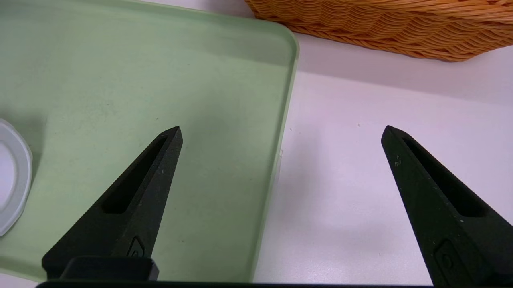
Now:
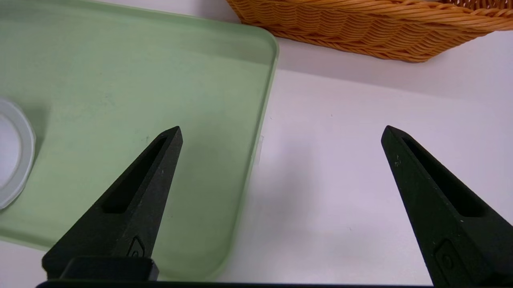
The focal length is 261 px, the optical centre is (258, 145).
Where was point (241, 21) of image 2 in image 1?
[255, 16]
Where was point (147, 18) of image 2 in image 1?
[149, 13]
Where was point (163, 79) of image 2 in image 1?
[169, 84]
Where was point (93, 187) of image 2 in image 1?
hidden
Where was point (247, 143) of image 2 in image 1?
[264, 159]
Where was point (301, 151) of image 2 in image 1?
[325, 167]
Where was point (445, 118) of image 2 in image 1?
[488, 127]
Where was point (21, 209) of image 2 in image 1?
[21, 234]
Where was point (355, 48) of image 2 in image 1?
[385, 46]
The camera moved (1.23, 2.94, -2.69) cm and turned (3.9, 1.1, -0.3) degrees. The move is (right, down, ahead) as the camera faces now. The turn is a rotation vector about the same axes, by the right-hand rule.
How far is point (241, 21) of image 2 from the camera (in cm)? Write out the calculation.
Match in image 1: (255, 16)
Lens distortion: small
With the camera's turn undone = (255, 16) rotated by (-3.9, -1.1, 0.3) degrees = (251, 37)
Disparity in y = 37 - 21 = 16 px
Pixels from centre = 37 - 145 = -108 px
Depth = (focal length · move down - pixels from centre · move ahead) / disparity = (261 · 2.94 - (-108) · (-2.69)) / 16 = (767.34 - 290.52) / 16 = 476.82 / 16 = 29.8 cm
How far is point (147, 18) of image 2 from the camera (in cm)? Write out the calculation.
Match in image 1: (149, 13)
Lens distortion: small
With the camera's turn undone = (149, 13) rotated by (-3.9, -1.1, 0.3) degrees = (147, 33)
Disparity in y = 33 - 18 = 15 px
Pixels from centre = 33 - 145 = -112 px
Depth = (focal length · move down - pixels from centre · move ahead) / disparity = (261 · 2.94 - (-112) · (-2.69)) / 15 = (767.34 - 301.28) / 15 = 466.06 / 15 = 31.1 cm
